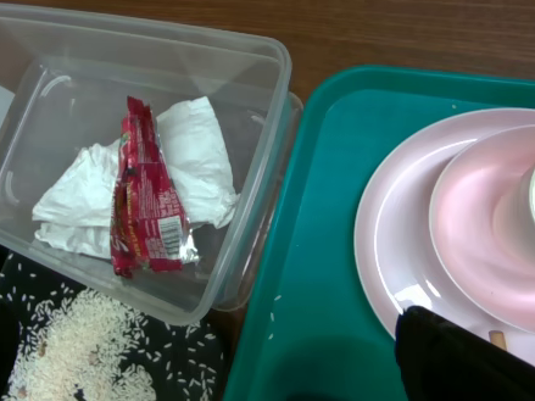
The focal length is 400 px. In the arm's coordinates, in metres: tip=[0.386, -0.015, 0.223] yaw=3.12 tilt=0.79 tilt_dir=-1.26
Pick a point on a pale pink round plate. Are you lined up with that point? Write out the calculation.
Pale pink round plate: at (405, 279)
Going straight down, the gripper lands at: (300, 306)
Offset right in the picture ≈ 0.074 m
Offset up in the picture ≈ 0.019 m
Picture right, in the arm's axes = (cos(yaw), sin(yaw)) = (cos(3.12), sin(3.12)) = (-1.000, 0.022)
Picture up, in the arm's axes = (-sin(yaw), cos(yaw)) = (-0.022, -1.000)
Move = offset right × picture right + offset up × picture up = 0.074 × (-1.000, 0.022) + 0.019 × (-0.022, -1.000) = (-0.074, -0.017) m
Target = tip + move = (0.386, -0.015) + (-0.074, -0.017) = (0.312, -0.032) m
Length of the move = √((-0.074)² + (-0.017)²) = 0.076 m
Lined up (within 0.02 m)? 0.076 ≥ 0.02, so no
